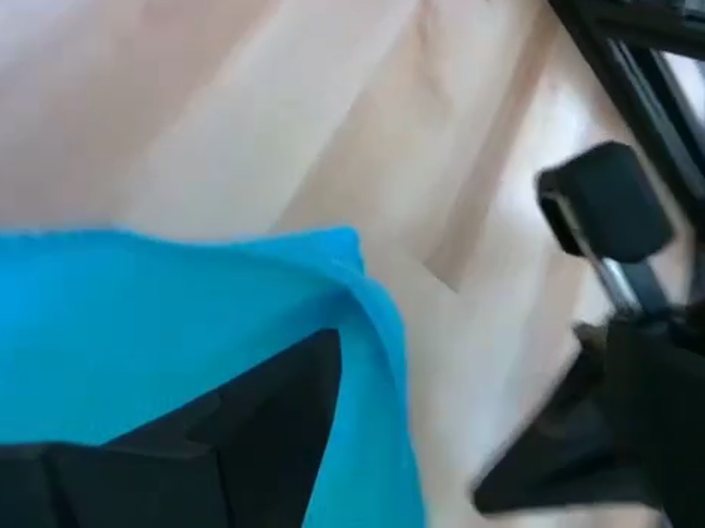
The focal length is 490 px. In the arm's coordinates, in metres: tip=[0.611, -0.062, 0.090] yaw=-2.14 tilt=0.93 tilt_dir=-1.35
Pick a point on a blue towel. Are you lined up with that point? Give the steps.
Blue towel: at (104, 320)
Spot straight below the gripper: (294, 362)
Error right in the picture: about -0.058 m
Error up in the picture: about 0.009 m
Picture right, in the arm's axes = (cos(yaw), sin(yaw)) = (cos(-2.14), sin(-2.14)) = (-0.539, -0.842)
Picture up, in the arm's axes = (-sin(yaw), cos(yaw)) = (0.842, -0.539)
Move = error right * picture right + error up * picture up = -0.058 * (-0.539, -0.842) + 0.009 * (0.842, -0.539) = (0.039, 0.044) m
New position = tip + move = (0.611, -0.062) + (0.039, 0.044) = (0.650, -0.018) m
Length of the move = sqrt(0.039^2 + 0.044^2) = 0.059 m
Lined up (within 0.02 m)? 0.059 >= 0.02, so no
